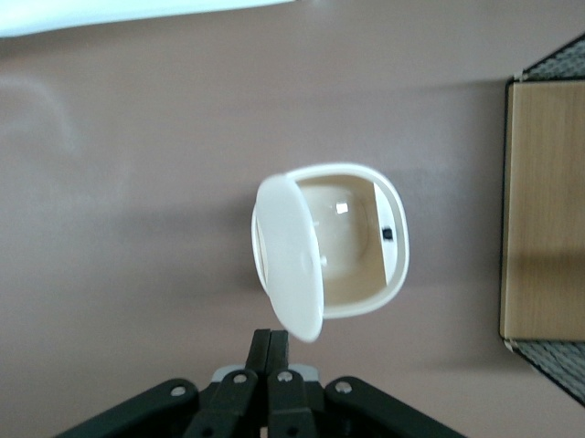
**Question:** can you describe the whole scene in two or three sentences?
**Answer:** a camera looks at a smooth, pinkish-grey surface with a rounded white container near the middle, its lid swung to one side. a black gripper reaches in from the bottom edge, and a wood-toned panel with dark textured sides is partly visible on the right. a white edge of something else shows in the top left corner.

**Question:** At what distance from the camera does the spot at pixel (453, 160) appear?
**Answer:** I'd say 16.3 inches.

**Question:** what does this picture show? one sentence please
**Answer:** a small white container with its lid tipped open sits on a plain surface, with a black gripper at the bottom and part of a wood-toned box-like object on the right.

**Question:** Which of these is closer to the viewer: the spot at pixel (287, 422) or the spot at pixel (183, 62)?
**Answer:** Pretty sure it's the spot at pixel (287, 422).

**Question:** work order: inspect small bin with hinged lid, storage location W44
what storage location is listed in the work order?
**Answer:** the storage location listed is W44.

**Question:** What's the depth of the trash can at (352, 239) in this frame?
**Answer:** The camera is 16.9 inches from the trash can at (352, 239).

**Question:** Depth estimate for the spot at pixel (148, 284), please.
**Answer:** The depth is 18.1 inches.

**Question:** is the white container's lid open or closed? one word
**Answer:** open

